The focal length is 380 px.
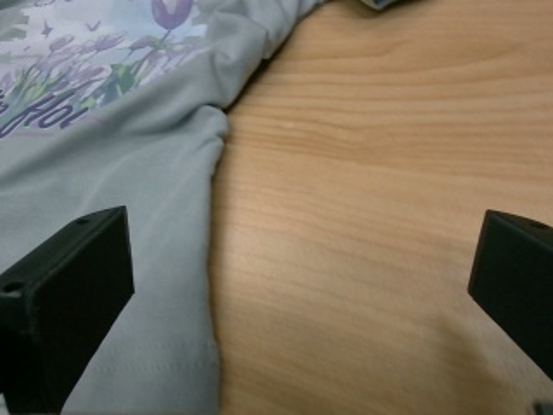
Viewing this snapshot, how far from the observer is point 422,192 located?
134 millimetres

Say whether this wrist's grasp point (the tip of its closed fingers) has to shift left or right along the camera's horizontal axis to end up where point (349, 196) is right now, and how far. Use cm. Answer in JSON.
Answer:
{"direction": "right", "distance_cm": 2.2}

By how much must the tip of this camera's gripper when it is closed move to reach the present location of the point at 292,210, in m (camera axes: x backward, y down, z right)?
(-0.028, -0.005, 0.002)

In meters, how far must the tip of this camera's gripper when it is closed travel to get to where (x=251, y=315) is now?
0.032

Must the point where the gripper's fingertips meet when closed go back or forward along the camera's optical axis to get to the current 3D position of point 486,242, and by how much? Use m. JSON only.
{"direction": "back", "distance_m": 0.025}

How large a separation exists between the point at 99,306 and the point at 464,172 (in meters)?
0.124

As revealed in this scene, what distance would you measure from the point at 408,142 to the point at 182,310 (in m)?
0.106

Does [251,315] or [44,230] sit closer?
[251,315]

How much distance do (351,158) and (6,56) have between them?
28.9 centimetres

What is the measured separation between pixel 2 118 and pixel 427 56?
0.246m

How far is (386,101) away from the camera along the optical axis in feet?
0.544

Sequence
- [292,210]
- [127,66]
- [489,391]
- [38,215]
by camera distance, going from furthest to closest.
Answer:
[127,66] → [38,215] → [292,210] → [489,391]

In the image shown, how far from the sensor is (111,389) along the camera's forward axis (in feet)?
0.366

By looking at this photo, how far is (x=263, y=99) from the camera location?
0.184 metres

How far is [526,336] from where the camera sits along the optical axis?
78 millimetres

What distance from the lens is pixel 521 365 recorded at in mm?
98

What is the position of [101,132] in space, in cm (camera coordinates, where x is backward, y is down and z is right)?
(-18.6, -3.8, -8.9)

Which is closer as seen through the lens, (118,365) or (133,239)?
(118,365)

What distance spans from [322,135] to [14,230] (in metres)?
0.142

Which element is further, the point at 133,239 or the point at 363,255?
the point at 133,239

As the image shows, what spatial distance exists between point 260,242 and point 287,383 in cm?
4.8

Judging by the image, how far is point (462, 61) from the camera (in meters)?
0.172

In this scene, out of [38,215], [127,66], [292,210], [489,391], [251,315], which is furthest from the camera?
[127,66]

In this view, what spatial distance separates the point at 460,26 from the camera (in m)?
0.188

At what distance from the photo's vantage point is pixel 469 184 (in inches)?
5.22

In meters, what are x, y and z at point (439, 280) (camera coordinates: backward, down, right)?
(-0.115, 0.022, 0.049)

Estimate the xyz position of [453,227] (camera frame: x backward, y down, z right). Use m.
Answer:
(-0.124, 0.006, 0.057)
